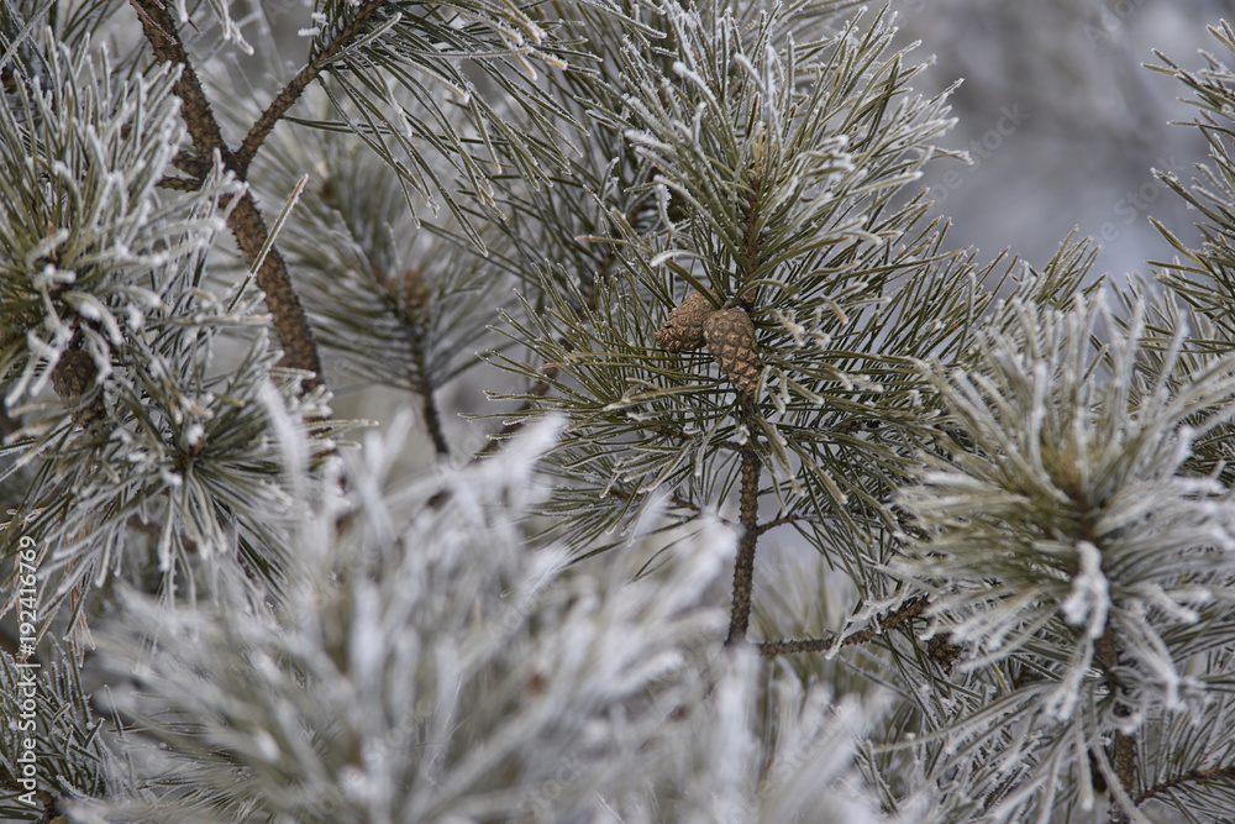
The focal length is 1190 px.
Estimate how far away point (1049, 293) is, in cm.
54.5
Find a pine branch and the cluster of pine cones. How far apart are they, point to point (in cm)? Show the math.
Pine branch: at (745, 545), depth ≈ 57.7 cm
Cluster of pine cones: at (716, 339), depth ≈ 52.5 cm
Offset across the image ≈ 9.8 cm
Depth offset = 57.7 − 52.5 = 5.2 cm
Total distance = √(offset across the image² + depth offset²) = √(9.8² + 5.2²) = 11.1 cm
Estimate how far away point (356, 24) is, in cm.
55.3
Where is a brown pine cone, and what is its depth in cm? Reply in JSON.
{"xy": [735, 347], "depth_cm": 52.4}
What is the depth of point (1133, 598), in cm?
43.6
